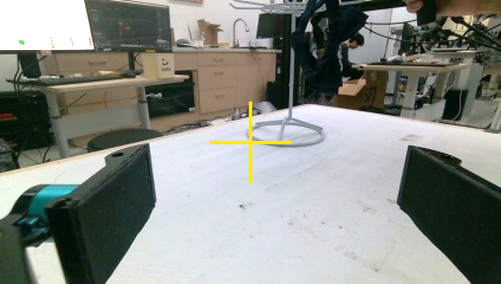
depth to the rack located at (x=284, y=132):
18.4 in
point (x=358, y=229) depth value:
8.3 in
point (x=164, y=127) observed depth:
108.2 in
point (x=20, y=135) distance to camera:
81.5 in
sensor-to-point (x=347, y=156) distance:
14.2 in
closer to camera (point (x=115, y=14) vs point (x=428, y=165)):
point (x=428, y=165)
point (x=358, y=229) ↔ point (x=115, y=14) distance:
75.9 in
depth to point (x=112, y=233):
2.5 in
